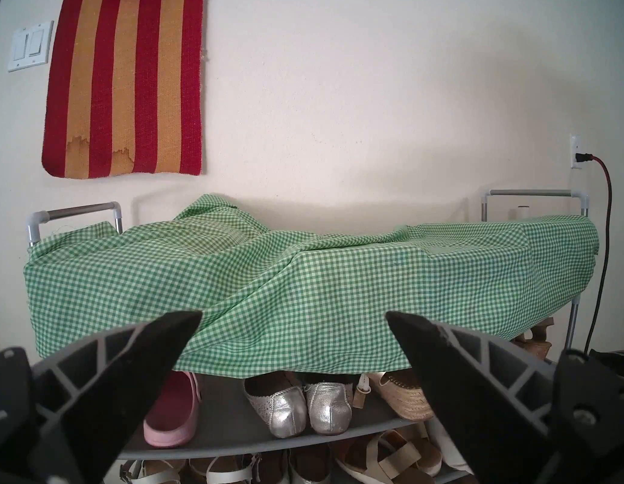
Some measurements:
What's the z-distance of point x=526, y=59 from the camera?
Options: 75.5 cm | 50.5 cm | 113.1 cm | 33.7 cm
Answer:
75.5 cm
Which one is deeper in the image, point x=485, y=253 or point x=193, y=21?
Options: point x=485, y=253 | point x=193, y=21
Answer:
point x=193, y=21
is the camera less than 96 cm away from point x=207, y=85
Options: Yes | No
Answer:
Yes
